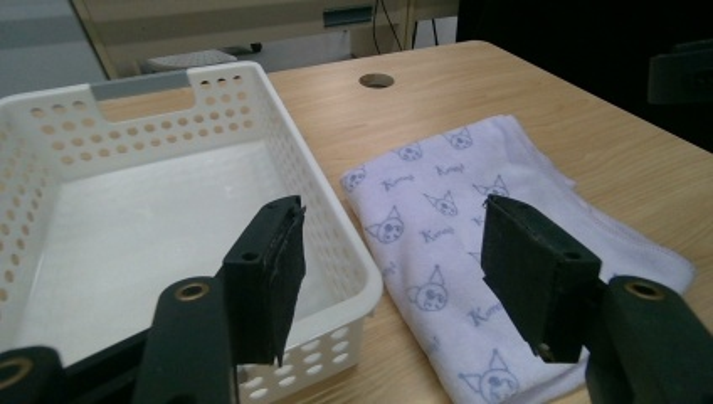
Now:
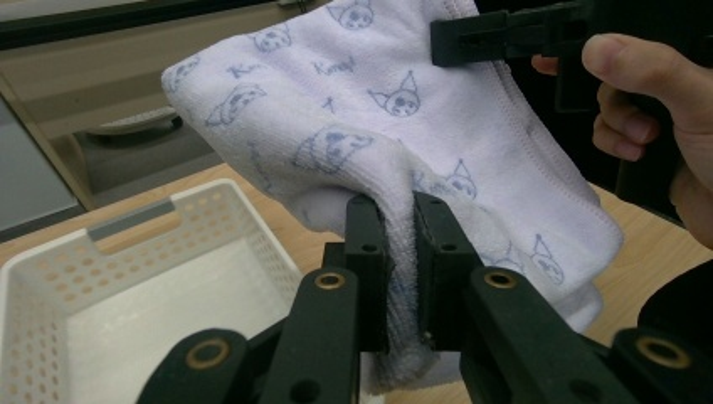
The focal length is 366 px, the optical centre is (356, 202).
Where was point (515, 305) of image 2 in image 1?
on the gripper
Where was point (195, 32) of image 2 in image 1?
out of view
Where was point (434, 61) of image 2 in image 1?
moved
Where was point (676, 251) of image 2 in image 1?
out of view
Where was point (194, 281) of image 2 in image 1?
[199, 172]
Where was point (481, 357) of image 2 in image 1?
on the gripper
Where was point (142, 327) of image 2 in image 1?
[133, 204]
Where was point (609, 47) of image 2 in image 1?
out of view
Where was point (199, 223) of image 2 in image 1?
[215, 108]
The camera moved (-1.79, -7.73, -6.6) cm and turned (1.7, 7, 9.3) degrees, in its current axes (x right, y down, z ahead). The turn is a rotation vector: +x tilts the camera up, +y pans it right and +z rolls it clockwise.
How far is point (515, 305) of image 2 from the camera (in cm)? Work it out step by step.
In image 1: it moves with the camera, so can't triangulate
Depth ~ 6.4 cm
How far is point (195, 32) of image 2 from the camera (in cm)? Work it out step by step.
In image 1: out of view, so can't triangulate
Depth ~ 128.8 cm
